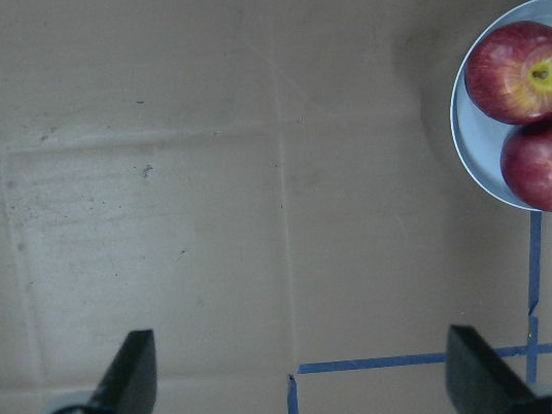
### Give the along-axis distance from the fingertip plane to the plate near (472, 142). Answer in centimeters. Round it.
About 27 cm, forward only.

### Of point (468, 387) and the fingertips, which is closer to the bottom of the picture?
Point (468, 387) is nearer the bottom of the picture than the fingertips.

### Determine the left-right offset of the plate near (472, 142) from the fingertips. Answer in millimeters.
170 mm right to line up with the plate near (472, 142).

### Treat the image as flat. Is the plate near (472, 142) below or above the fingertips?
The plate near (472, 142) appears above the fingertips in the image.

